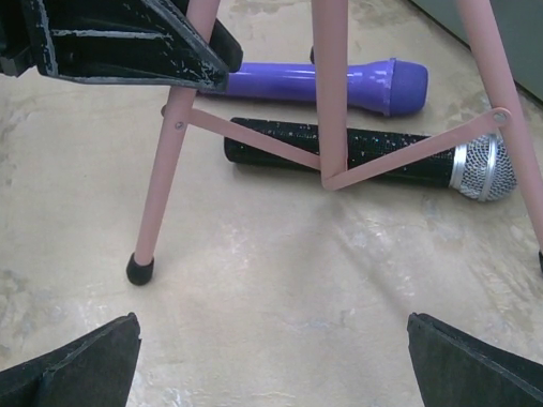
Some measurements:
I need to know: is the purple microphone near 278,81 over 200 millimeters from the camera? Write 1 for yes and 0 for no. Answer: 1
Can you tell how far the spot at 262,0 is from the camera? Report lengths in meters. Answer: 0.558 meters.
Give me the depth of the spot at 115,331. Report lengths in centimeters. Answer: 12.3 centimeters.
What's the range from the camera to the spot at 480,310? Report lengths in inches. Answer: 12.5 inches.
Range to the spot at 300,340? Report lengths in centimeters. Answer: 32.4 centimeters.
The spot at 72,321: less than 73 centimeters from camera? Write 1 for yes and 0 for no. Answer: 1
